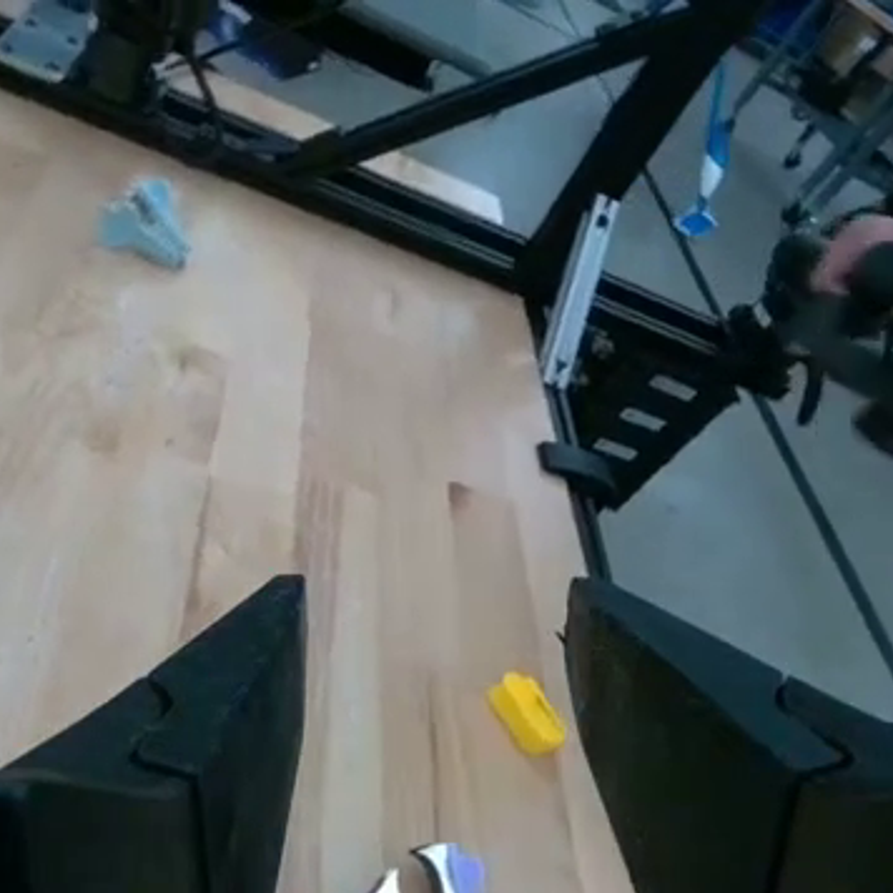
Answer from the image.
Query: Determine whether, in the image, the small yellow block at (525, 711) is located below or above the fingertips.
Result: below
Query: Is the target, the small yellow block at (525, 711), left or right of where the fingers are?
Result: right
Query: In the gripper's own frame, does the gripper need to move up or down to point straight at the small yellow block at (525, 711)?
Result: down
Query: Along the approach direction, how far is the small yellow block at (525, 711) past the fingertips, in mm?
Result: 218
